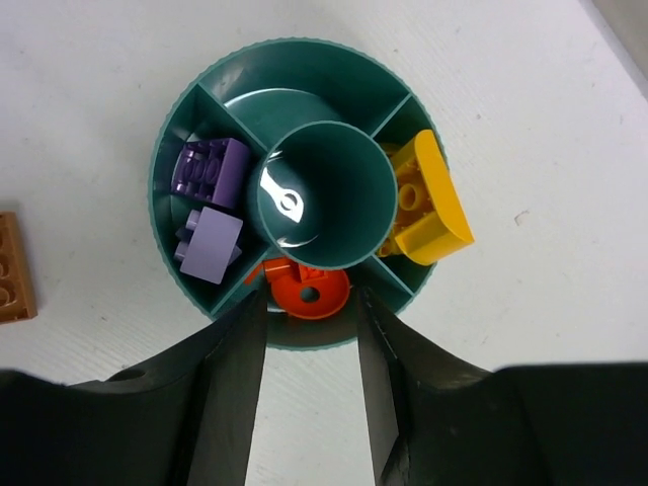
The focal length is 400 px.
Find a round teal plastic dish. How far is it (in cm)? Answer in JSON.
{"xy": [311, 100], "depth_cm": 25.3}
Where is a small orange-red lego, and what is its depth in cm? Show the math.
Position in the image: (16, 291)
Opposite edges: (18, 228), (18, 320)
Size in the image = 320 - 228 = 92 px
Physical size ≈ 5.4 cm
Distance from the camera = focal length × physical size / size in the image = 400 × 5.4 / 92 = 23.5 cm
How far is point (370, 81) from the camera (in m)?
0.210
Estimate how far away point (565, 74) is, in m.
0.346
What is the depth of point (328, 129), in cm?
17.2
